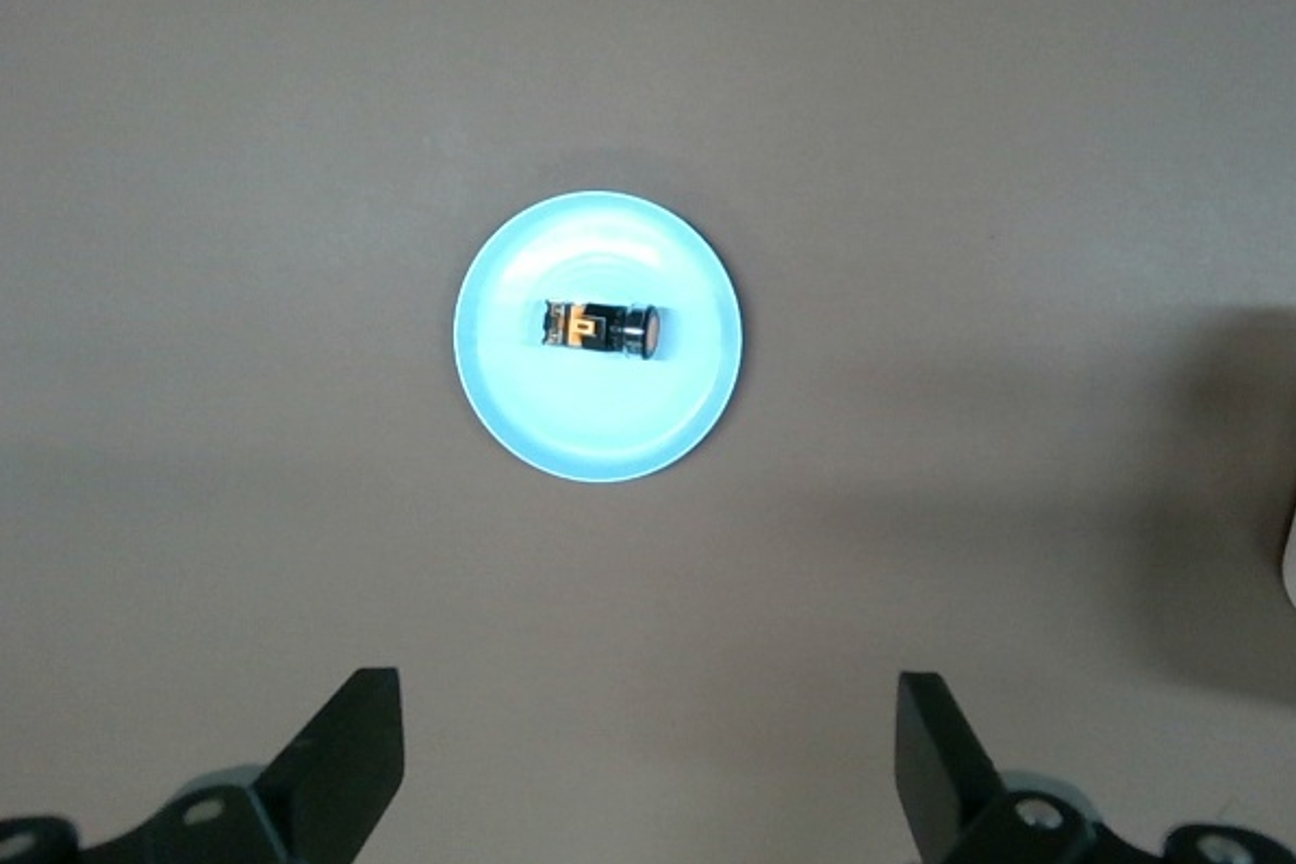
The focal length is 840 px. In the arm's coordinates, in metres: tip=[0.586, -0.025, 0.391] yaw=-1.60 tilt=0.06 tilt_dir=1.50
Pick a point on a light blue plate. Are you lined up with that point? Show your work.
Light blue plate: pixel (580, 413)
Going straight down, the gripper lands at: (720, 442)
Offset right in the picture ~ -0.092 m
Offset up in the picture ~ 0.021 m
Picture right, in the arm's axes = (cos(yaw), sin(yaw)) = (cos(-1.60), sin(-1.60)) = (-0.029, -1.000)
Picture up, in the arm's axes = (-sin(yaw), cos(yaw)) = (1.000, -0.029)
Move = offset right * picture right + offset up * picture up = -0.092 * (-0.029, -1.000) + 0.021 * (1.000, -0.029) = (0.024, 0.091) m
Target = tip + move = (0.586, -0.025) + (0.024, 0.091) = (0.610, 0.066) m
Length of the move = sqrt(0.024**2 + 0.091**2) = 0.094 m
Lined up (within 0.02 m)? 0.094 >= 0.02, so no
